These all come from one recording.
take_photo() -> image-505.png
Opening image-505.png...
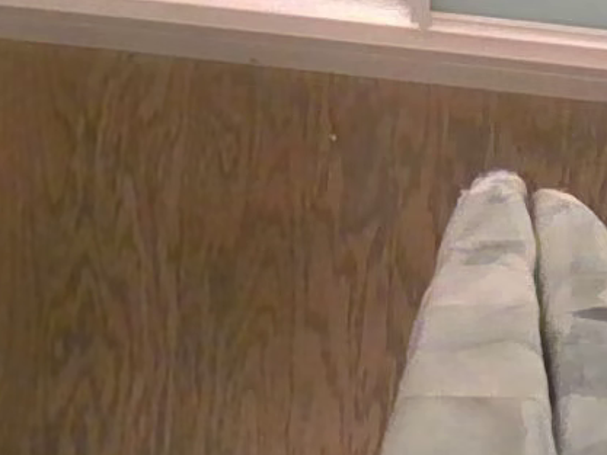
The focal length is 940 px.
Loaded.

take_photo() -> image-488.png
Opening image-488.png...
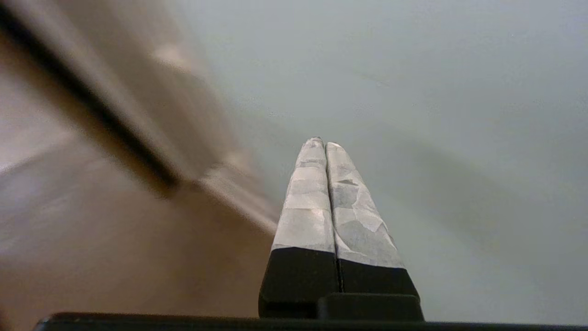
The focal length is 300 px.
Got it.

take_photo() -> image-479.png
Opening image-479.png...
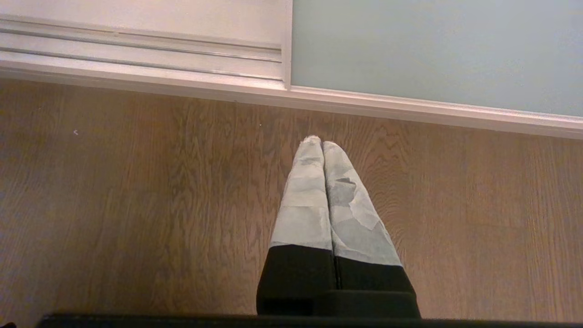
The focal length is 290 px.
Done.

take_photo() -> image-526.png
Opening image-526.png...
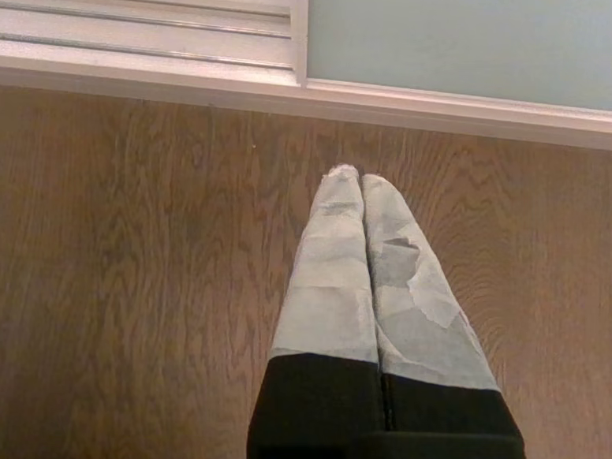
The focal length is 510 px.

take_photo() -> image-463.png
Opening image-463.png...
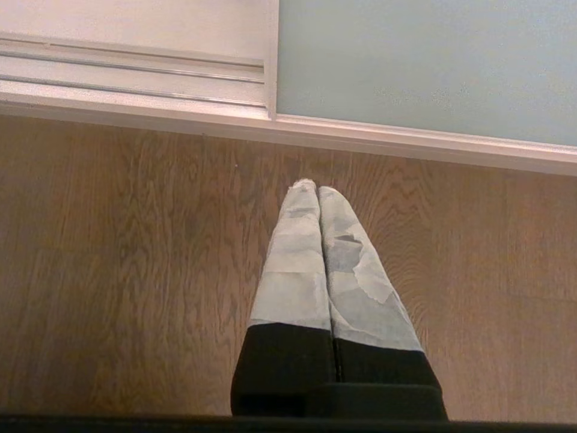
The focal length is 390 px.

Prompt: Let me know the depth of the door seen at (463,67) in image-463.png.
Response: It's 441 mm away.

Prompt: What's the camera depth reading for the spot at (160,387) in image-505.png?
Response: 660 mm or so.

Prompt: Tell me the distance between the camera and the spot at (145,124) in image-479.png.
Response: Approximately 665 mm.

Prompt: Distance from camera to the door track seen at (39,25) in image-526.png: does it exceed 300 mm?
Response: Yep

